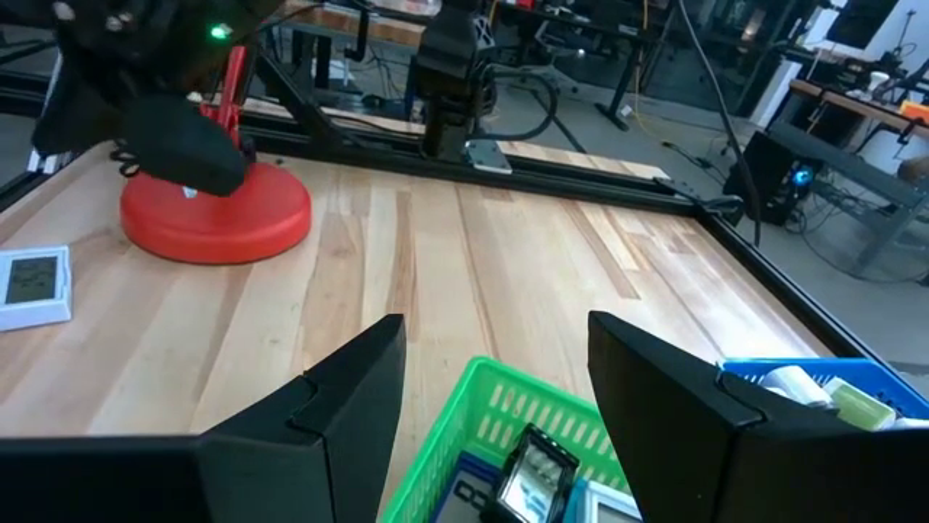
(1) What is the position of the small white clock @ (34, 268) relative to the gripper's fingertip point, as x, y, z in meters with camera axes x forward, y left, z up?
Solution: (0.191, 0.285, 0.011)
